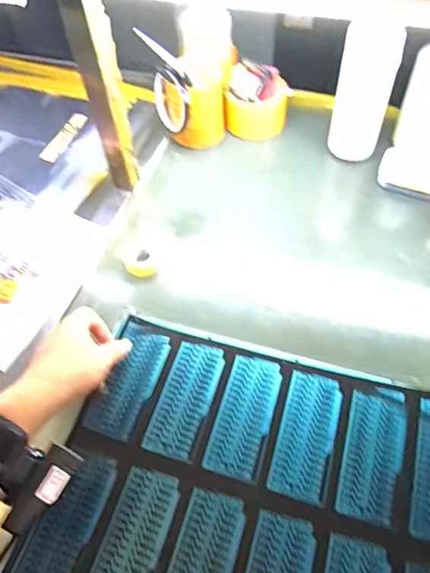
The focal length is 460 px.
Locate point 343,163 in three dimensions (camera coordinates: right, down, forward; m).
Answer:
(0.192, -0.183, 0.686)

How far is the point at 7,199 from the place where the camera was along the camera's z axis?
63.9 centimetres

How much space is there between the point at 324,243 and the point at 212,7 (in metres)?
0.371

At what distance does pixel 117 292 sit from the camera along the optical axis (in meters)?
0.568

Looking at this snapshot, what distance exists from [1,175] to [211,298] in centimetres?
36.6

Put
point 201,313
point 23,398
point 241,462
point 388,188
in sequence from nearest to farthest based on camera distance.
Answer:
point 23,398 → point 241,462 → point 201,313 → point 388,188

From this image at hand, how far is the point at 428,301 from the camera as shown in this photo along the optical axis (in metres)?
0.546

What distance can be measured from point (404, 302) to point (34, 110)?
65.3 centimetres

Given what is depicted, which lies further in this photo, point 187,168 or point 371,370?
point 187,168

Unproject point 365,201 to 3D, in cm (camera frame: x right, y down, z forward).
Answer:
(21.2, -12.0, 65.1)

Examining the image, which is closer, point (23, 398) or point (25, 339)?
point (23, 398)

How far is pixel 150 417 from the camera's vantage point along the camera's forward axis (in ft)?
1.555

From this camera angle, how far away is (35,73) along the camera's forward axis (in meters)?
0.862

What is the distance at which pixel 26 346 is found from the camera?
1.722 ft

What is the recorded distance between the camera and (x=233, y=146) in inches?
28.52

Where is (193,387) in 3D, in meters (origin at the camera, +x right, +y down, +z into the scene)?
(-0.023, 0.108, 0.492)

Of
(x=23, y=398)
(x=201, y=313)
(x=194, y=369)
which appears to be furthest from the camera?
(x=201, y=313)

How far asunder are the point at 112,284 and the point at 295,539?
0.345 metres

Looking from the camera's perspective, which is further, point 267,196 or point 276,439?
point 267,196

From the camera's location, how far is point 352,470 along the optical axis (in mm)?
438

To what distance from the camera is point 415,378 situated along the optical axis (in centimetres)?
49.2

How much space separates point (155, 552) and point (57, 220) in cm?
42.1

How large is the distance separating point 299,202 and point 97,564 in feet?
1.652
